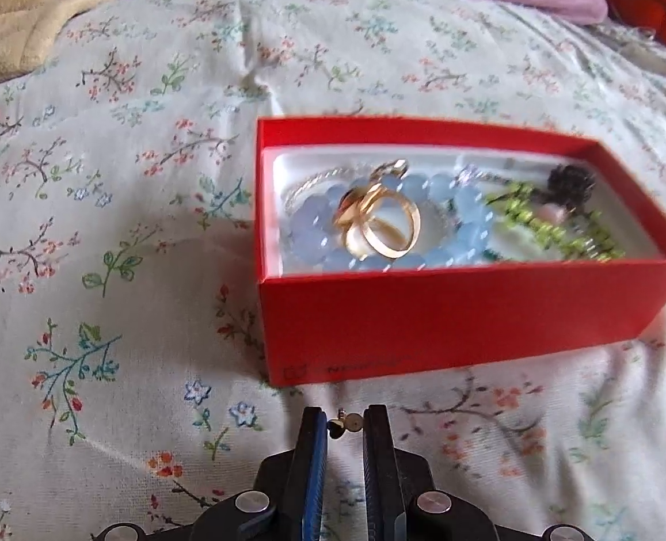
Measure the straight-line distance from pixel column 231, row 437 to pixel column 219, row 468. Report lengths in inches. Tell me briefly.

Approximately 0.5 in.

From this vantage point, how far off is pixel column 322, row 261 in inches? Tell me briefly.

5.2 in from the camera.

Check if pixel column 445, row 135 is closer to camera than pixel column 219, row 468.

nope

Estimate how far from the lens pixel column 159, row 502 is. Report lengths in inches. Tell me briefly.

Close to 4.4 in.

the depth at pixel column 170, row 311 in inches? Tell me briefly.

Depth: 6.2 in.

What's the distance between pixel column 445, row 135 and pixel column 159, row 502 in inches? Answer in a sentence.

My estimate is 7.4 in.

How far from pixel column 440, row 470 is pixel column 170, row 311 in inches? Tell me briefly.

Looks like 4.6 in.

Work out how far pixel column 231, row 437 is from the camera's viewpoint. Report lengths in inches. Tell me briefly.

5.0 in or so.

